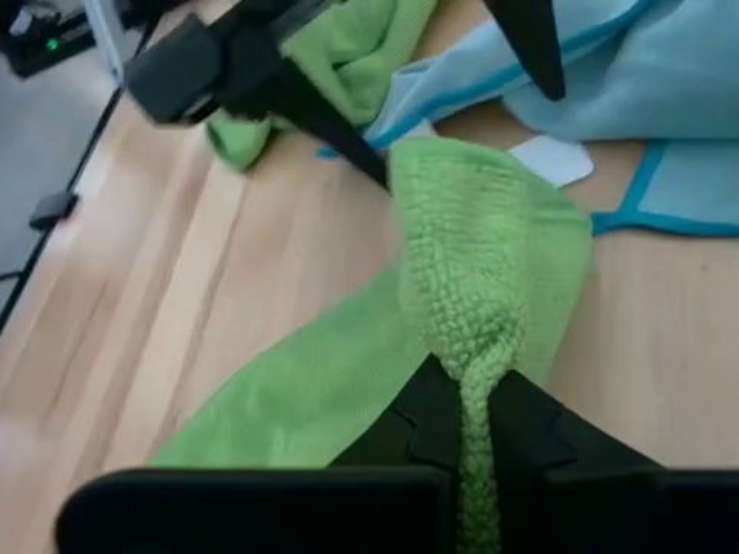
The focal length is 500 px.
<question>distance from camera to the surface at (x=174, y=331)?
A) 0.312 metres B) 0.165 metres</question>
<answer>A</answer>
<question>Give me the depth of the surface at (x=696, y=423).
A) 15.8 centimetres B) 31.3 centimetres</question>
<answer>A</answer>
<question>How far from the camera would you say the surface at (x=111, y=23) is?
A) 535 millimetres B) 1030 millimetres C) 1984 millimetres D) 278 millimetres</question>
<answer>A</answer>
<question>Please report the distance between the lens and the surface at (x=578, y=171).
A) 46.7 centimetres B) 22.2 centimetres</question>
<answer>B</answer>
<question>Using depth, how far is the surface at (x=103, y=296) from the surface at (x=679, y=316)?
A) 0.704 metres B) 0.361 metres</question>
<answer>B</answer>
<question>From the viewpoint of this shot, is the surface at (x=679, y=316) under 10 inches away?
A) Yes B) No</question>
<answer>A</answer>
